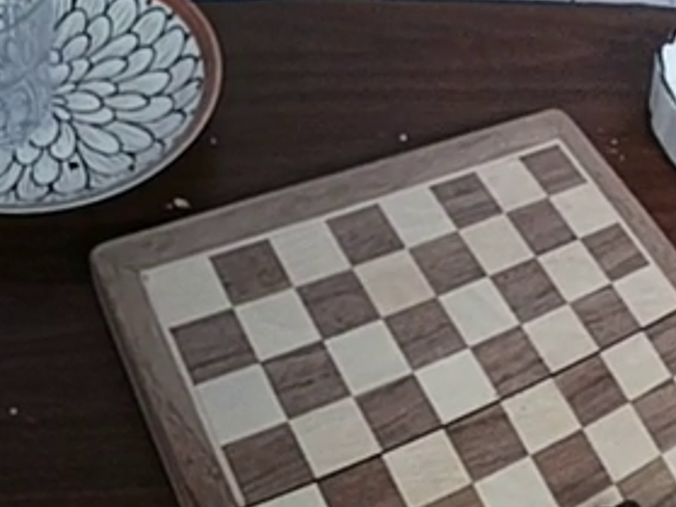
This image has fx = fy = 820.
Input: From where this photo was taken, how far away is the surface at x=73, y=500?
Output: 328mm
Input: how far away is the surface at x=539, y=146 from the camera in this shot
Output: 458mm
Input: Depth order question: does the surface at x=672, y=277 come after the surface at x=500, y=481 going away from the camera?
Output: Yes
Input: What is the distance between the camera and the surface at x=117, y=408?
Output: 355mm
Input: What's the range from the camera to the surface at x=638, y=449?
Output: 357mm
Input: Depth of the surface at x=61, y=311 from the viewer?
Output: 378mm
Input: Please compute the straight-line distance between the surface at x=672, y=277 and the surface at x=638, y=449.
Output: 105mm
